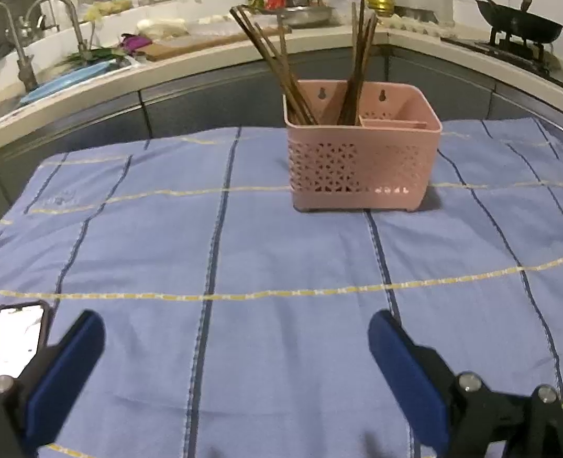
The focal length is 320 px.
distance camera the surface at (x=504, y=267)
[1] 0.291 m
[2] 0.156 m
1
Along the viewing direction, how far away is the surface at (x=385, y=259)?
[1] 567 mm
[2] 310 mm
2
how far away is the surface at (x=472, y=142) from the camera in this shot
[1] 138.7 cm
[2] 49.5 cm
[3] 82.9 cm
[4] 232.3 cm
2
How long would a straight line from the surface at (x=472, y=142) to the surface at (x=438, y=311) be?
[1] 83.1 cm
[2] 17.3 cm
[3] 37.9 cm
3
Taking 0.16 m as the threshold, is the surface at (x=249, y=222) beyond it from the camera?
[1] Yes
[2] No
1
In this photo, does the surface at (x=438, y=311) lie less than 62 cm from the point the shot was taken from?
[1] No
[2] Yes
2
